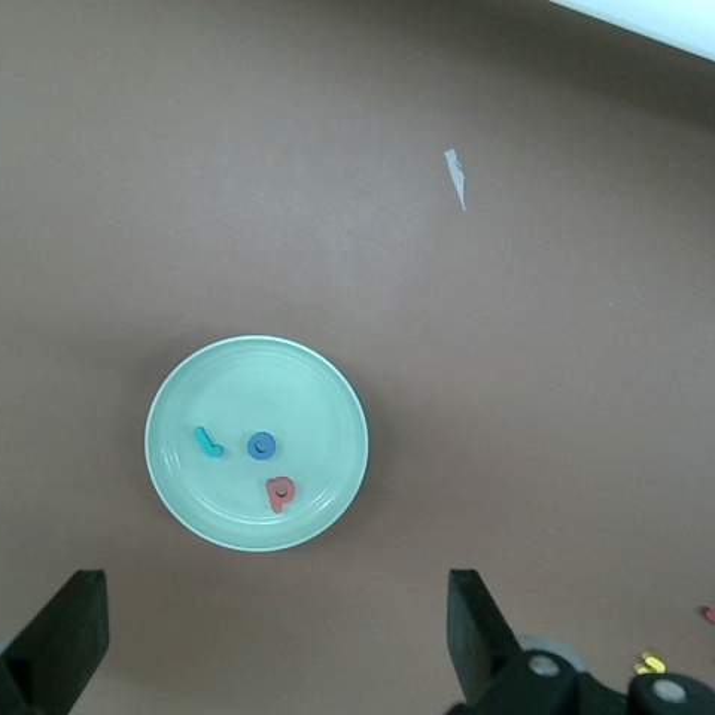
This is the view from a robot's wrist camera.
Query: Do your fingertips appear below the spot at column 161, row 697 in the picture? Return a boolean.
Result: False
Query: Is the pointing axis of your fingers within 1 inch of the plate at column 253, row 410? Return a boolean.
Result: False
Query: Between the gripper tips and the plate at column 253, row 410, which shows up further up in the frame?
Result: The plate at column 253, row 410
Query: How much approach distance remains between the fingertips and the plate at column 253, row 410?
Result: 14.5 inches
